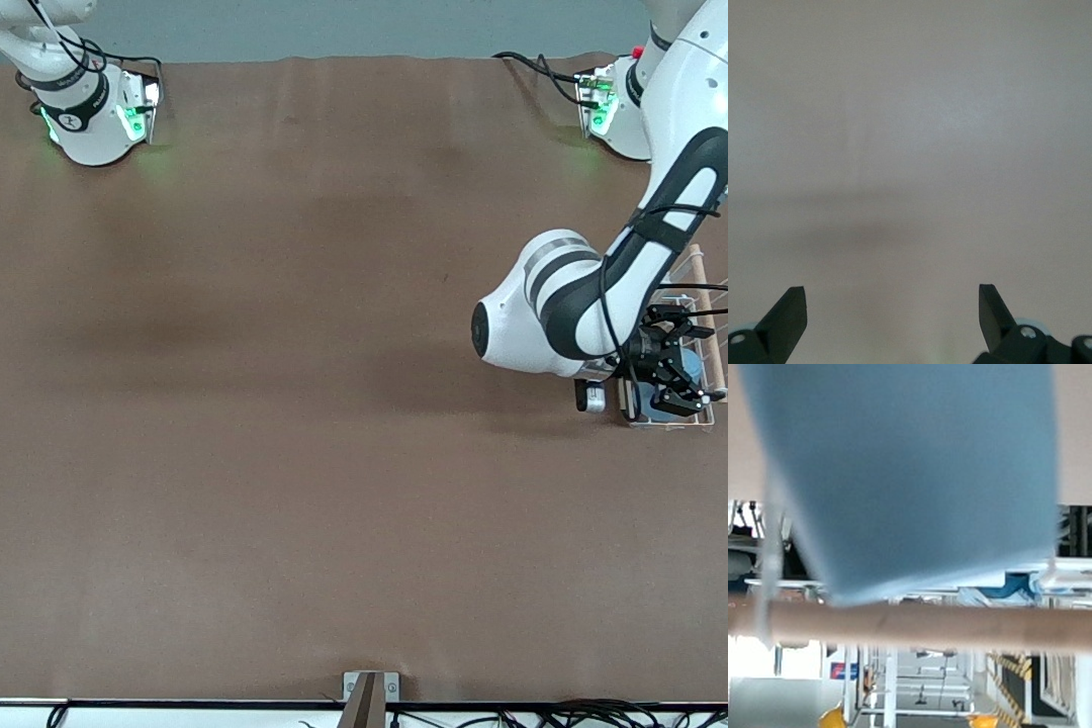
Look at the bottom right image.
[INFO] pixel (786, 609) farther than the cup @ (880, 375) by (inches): 2.1
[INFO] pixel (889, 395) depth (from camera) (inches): 4.2
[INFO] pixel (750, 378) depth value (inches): 4.5
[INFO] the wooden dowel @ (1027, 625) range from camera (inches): 6.4
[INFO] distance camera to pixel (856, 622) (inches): 6.3
